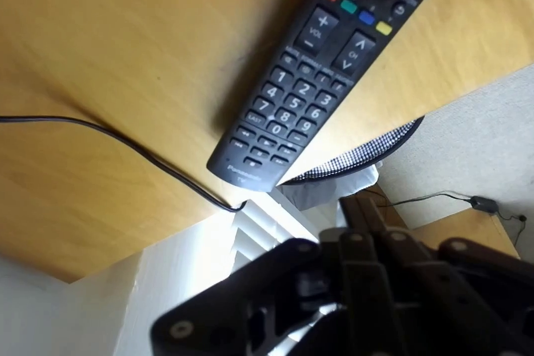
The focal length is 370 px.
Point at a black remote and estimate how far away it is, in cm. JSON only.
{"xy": [343, 31], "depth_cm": 18.2}
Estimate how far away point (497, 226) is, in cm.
145.6
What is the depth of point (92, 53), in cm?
20.8
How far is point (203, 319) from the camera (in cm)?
8.8
